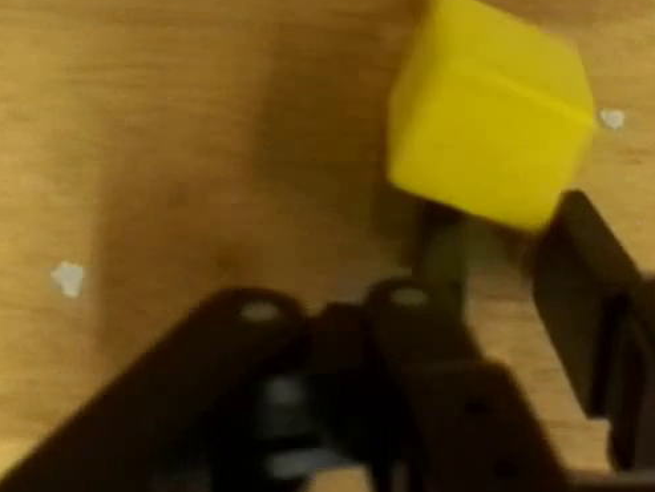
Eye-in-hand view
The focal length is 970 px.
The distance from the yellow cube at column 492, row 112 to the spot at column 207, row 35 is 4.9 centimetres.
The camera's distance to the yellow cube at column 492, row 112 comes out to 13.4 centimetres.
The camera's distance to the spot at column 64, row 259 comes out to 16.0 centimetres.
